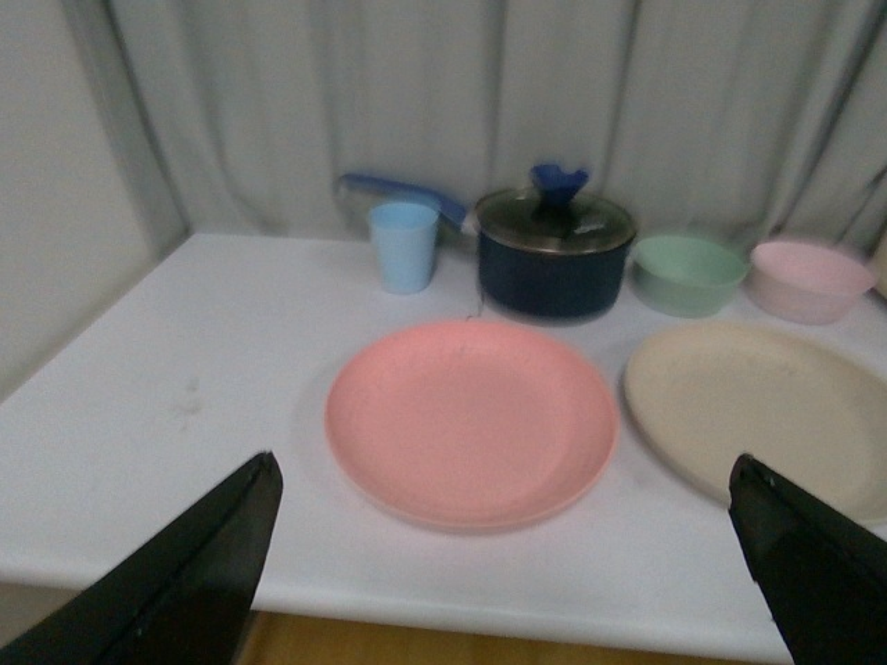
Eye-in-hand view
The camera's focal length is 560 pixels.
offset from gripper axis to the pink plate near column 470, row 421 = 1.4 cm to the right; 21.8 cm down.
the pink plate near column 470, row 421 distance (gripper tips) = 36.0 cm.
